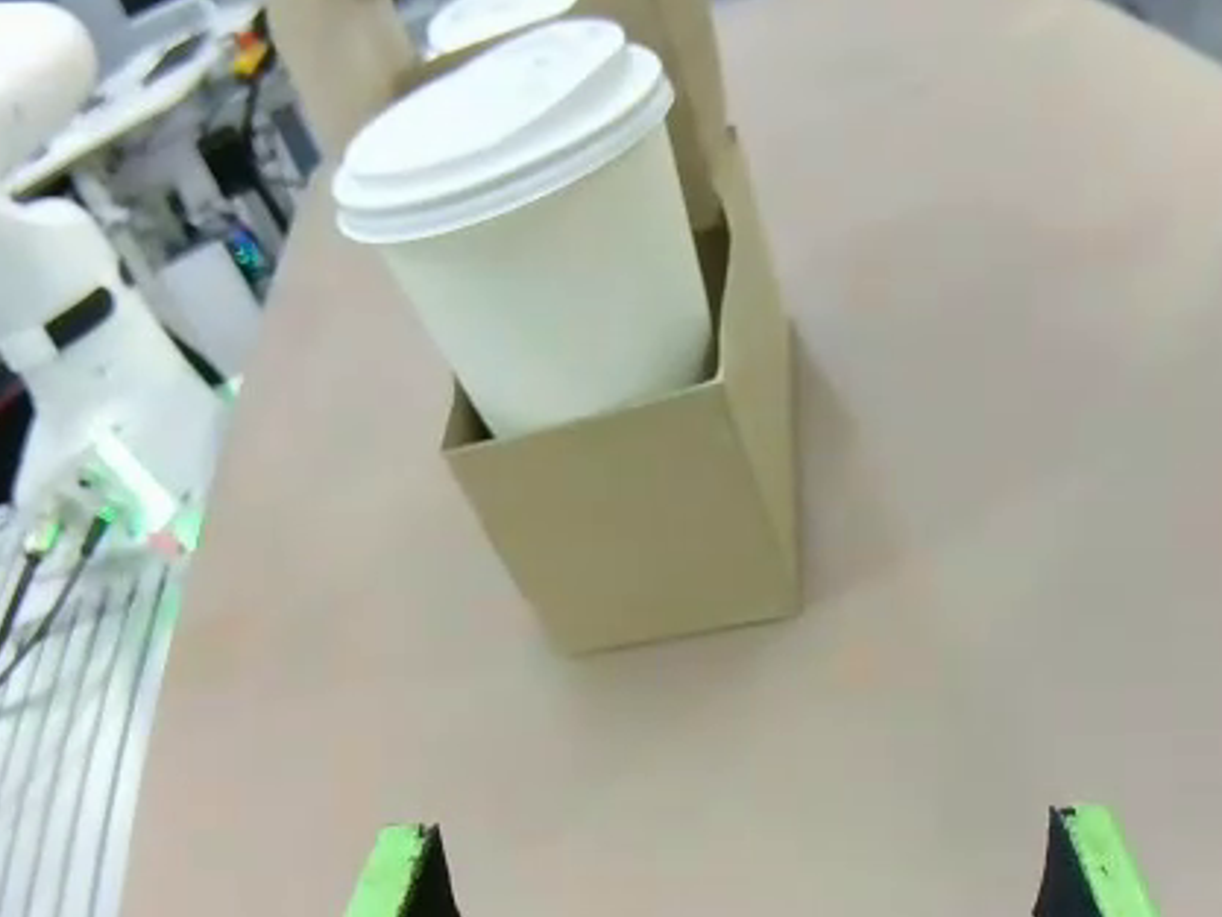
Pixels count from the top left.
Could a parallel gripper set to 5.1 inches close around the tall white cup at <517, 194>? -> yes
Give the depth of the tall white cup at <517, 194> relative to the camera. (Unit: inches) -> 9.1 inches
Could you tell me how far apart the domed white plastic sip lid at <564, 95> and the tall white cup at <517, 194> really are in inches? -> 1.0 inches
